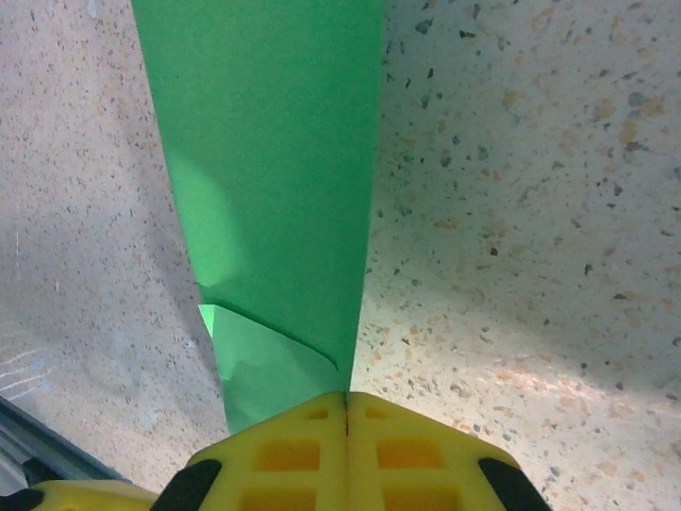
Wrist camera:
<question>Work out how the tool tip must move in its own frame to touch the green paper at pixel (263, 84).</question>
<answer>Left by 1.0 in, then up by 2.5 in, then forward by 2.6 in</answer>
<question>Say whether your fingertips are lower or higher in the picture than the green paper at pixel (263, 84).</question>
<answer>Lower</answer>
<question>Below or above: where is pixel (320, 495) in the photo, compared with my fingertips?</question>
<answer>Below</answer>
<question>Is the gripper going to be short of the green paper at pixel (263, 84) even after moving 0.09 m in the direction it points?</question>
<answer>No</answer>
